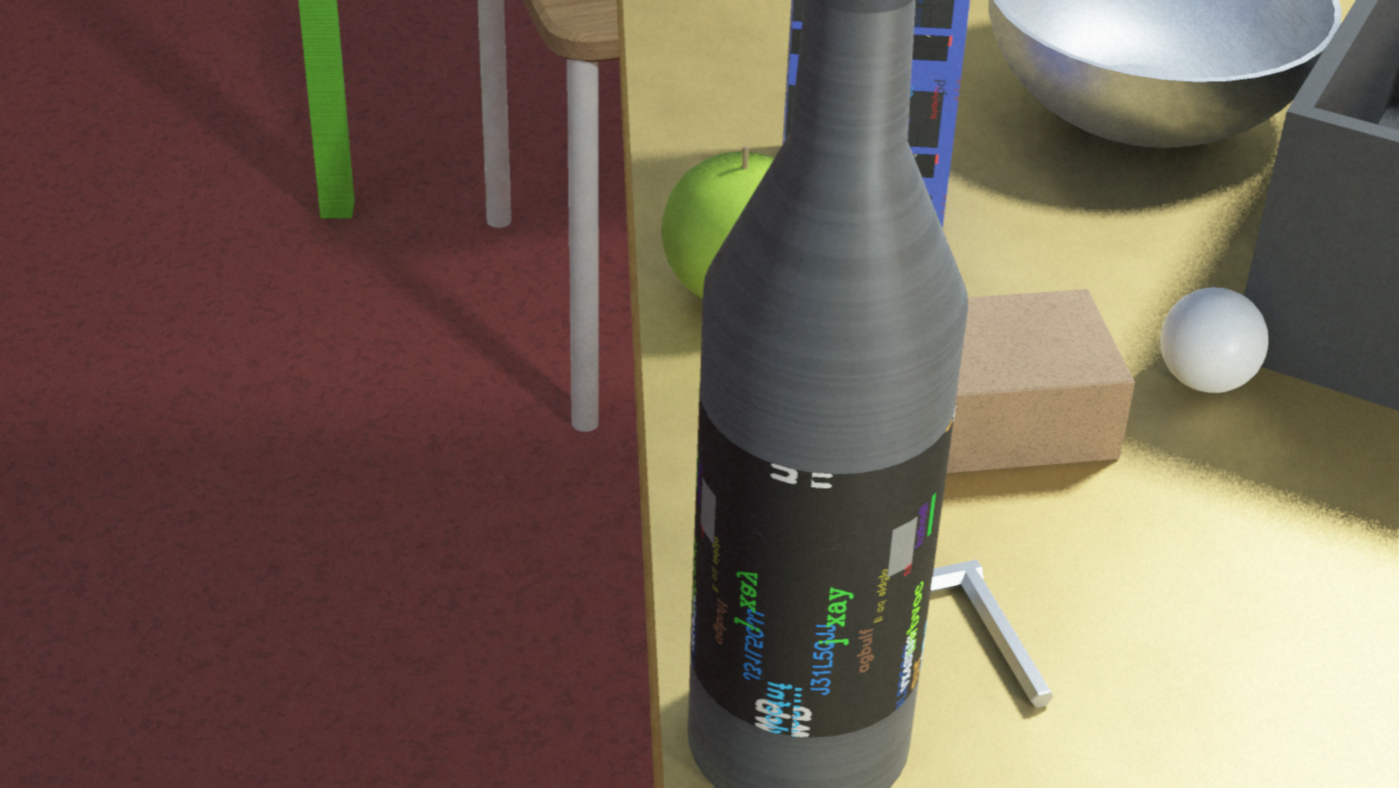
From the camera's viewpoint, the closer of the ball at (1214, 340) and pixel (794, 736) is pixel (794, 736).
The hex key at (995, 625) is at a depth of 76cm.
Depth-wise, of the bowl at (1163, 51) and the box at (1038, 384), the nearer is the box.
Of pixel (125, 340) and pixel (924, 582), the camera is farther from pixel (125, 340).
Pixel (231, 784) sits 182cm from the camera.
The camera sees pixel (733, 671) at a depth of 67cm.
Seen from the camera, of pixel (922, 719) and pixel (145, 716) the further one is pixel (145, 716).
